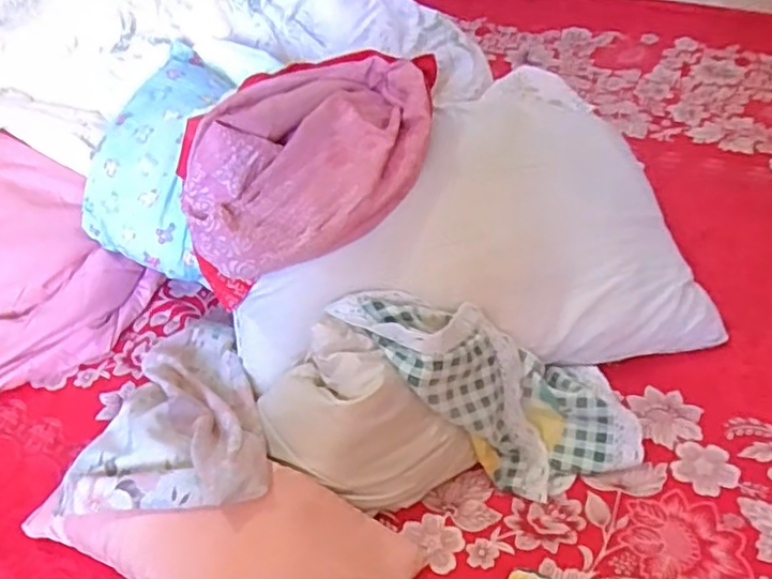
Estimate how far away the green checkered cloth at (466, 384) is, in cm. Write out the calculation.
Edge pixels: (348, 294), (570, 487)
Actual size ≈ 34.6 cm
Size in pixels = sqrt((570 - 348)^2 + (487 - 294)^2) = 294 px
Focal length ≈ 670 px
Distance = focal length * actual size / size in pixels = 670 * 34.6 / 294 = 78.9 cm
